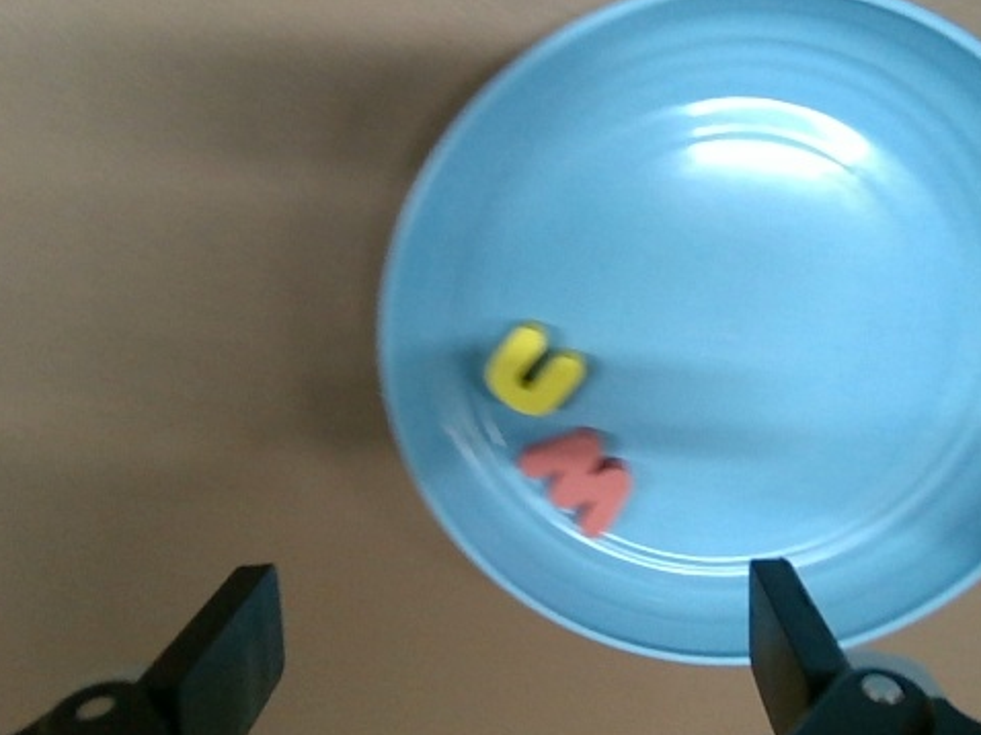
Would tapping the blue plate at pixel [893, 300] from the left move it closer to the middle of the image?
no

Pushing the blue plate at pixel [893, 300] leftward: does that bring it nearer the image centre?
yes

